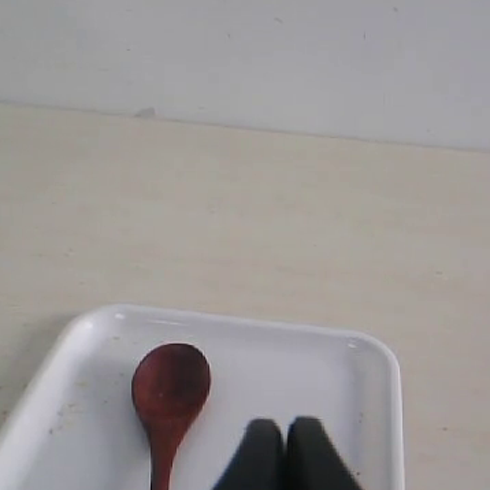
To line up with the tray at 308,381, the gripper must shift right.
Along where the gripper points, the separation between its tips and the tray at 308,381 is 9 inches.
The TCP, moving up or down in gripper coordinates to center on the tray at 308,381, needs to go 5 inches down.
